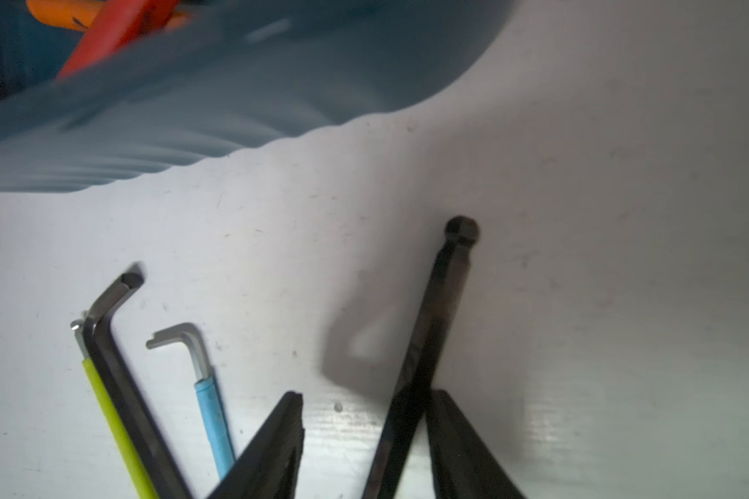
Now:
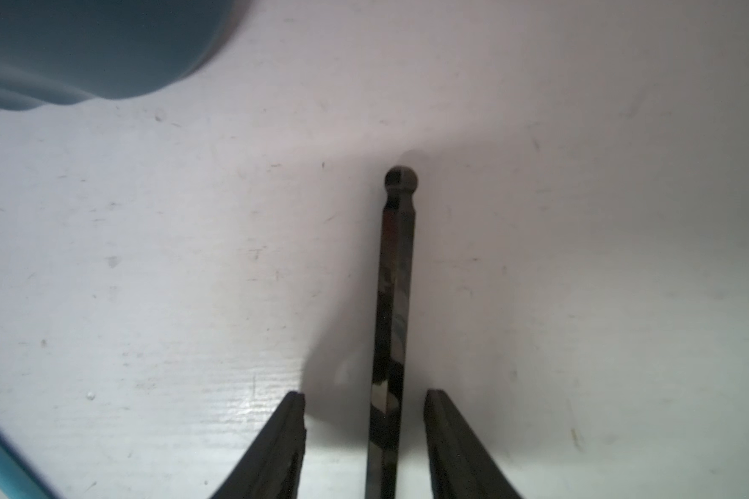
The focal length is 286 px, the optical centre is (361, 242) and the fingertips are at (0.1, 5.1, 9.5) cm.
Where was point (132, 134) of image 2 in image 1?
[383, 147]
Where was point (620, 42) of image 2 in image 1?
out of view
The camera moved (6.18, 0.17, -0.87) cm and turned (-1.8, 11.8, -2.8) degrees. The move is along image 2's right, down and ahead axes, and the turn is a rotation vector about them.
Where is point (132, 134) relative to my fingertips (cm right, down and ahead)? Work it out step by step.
Same point in image 1: (383, 147)
Lens distortion: small
Corrected for the turn = (383, 147) rotated by (1.8, -11.8, 2.8) degrees = (329, 136)
Disparity in x = 329 - 132 = 197 px
Pixels from centre = 329 - 361 = -32 px
Depth = (focal length × move right - pixels from centre × move ahead) / disparity = (286 × 6.18 - (-32) × (-0.87)) / 197 = (1767.48 - 27.84) / 197 = 1739.64 / 197 = 8.8 cm
Right of the camera ≈ -7.1 cm
Down from the camera ≈ -3.1 cm
Offset = (right, down, depth) - fingertips = (-7.1, -3.1, 8.8) - (0.1, 5.1, 9.5) = (-7.2, -8.2, -0.7) cm
Would the fingertips close on that exact spot? no
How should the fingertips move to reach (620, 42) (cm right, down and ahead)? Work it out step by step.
Same point in image 1: out of view, so can't triangulate
Depth by eye ≈ 8.1 cm
Right of the camera ≈ 7.4 cm
Down from the camera ≈ -5.3 cm
Offset = (right, down, depth) - fingertips = (7.4, -5.3, 8.1) - (0.1, 5.1, 9.5) = (7.3, -10.4, -1.4) cm
Would the fingertips close on that exact spot? no
